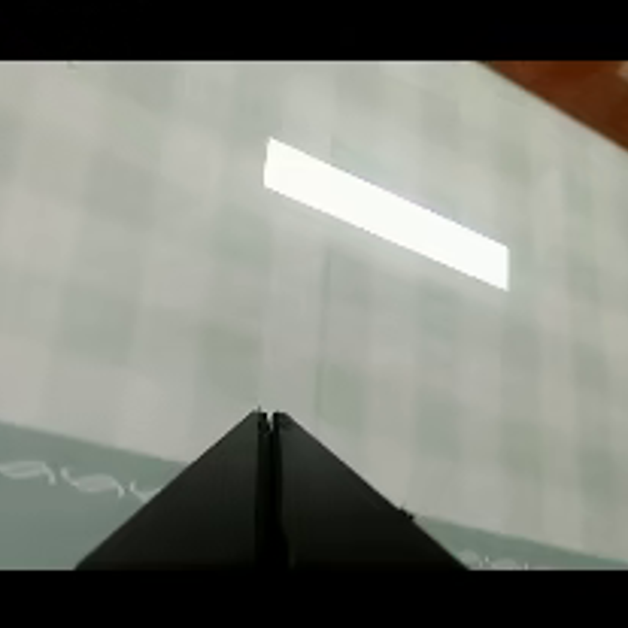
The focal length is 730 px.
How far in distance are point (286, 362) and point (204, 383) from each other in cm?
5.7

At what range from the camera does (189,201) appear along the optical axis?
436mm

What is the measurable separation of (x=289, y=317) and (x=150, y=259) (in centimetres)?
9.3

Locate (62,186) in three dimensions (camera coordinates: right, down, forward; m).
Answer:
(-0.138, -0.070, 0.395)

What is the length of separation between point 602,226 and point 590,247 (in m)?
0.034

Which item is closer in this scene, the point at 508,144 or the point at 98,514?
the point at 98,514

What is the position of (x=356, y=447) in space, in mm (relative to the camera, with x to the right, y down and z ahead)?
(26, 82, 446)

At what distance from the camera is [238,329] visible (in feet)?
1.403

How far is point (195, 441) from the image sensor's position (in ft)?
1.283

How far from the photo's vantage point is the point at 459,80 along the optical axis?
618 mm

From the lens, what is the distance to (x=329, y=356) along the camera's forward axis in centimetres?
45.7

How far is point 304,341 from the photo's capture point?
45.1 cm

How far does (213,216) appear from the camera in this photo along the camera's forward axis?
0.442 metres

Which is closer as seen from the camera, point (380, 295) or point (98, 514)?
point (98, 514)

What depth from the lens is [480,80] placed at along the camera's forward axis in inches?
24.96

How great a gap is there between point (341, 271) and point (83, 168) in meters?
0.175

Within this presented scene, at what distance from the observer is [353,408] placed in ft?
1.491

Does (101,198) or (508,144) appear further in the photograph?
(508,144)

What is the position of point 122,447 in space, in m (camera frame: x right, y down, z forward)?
(-0.098, 0.068, 0.368)

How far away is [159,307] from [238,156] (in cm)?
12.1

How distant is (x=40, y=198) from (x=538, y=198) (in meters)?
0.410
